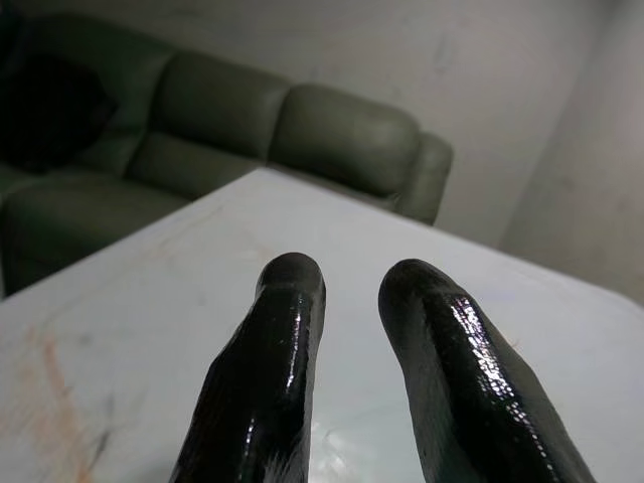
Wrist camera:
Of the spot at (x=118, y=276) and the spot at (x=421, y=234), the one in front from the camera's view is the spot at (x=118, y=276).
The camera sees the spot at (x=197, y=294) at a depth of 13 in.
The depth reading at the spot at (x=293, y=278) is 3 in.
